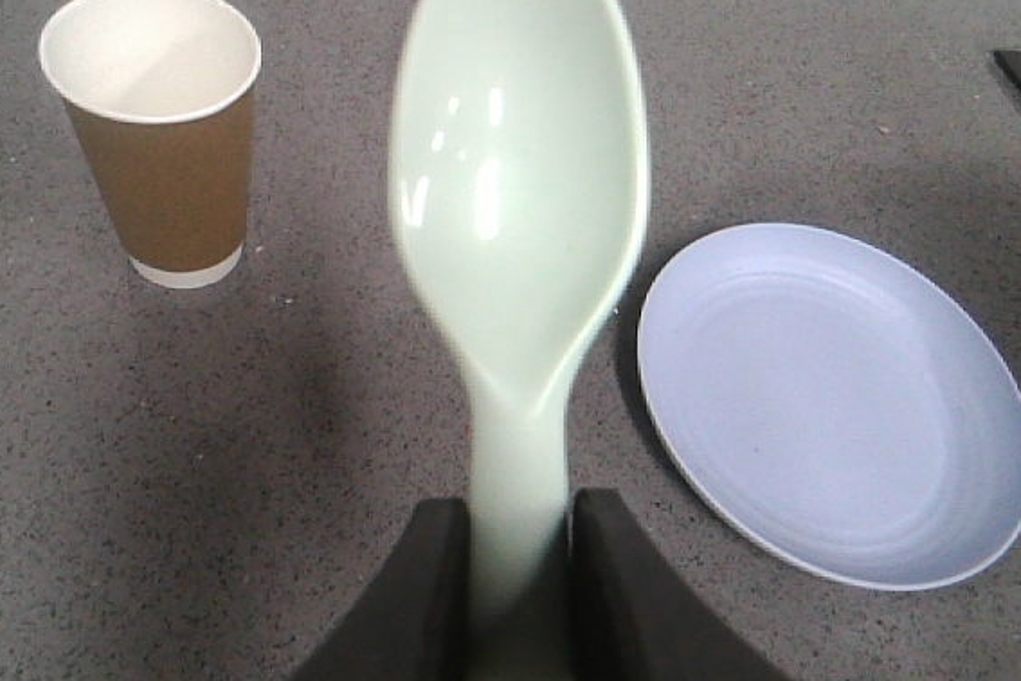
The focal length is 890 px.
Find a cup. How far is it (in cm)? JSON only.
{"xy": [157, 128], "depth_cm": 36.0}
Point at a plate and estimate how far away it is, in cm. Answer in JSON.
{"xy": [834, 406], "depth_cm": 49.6}
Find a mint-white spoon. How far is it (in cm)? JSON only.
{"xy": [515, 209], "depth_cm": 13.3}
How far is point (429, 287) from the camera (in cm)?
12.9
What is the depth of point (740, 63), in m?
0.68
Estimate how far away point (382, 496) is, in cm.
42.3
